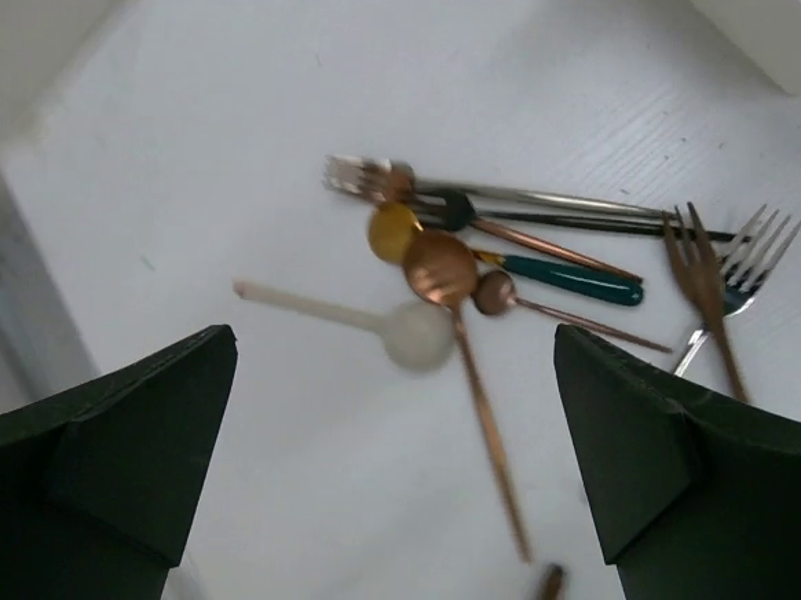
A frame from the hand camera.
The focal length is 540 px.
What's the straight-line gap from fingertip to the white spoon at pixel 414,330, in centimeters? 20.3 cm, roughly.
I need to center on the rose-gold fork at pixel 697,266. Shift left or right? Right for the rose-gold fork at pixel 697,266.
Gripper needs to go left or right to reach the copper spoon at pixel 439,266? From what I can see, right.
the depth at the copper spoon at pixel 439,266, in centimeters? The camera is 34.0 cm from the copper spoon at pixel 439,266.
